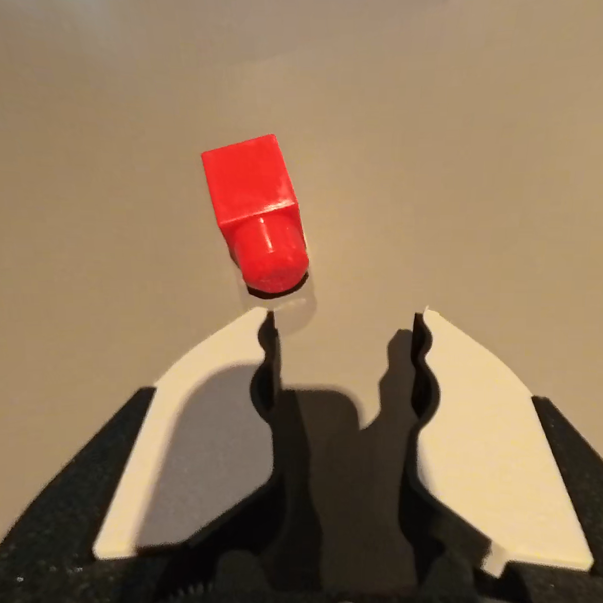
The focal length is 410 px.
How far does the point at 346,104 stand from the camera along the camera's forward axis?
0.228 m

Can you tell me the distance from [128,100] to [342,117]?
11.7cm

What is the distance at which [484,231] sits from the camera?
18.3 cm

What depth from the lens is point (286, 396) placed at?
160mm

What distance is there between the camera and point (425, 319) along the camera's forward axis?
0.114 m

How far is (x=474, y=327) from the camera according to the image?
0.534 feet

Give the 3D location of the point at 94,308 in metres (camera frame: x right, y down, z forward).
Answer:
(-0.087, 0.005, 0.189)

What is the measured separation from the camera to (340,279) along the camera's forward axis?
181mm

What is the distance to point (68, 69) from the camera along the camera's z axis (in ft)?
0.863

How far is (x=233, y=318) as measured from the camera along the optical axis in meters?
0.179

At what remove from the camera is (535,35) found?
0.235m

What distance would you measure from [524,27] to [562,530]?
277mm

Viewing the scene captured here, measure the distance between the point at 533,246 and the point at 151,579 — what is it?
18.3cm

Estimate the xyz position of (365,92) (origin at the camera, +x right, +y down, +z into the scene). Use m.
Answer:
(0.036, -0.109, 0.230)

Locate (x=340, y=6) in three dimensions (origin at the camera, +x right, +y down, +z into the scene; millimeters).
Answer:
(26, -173, 264)
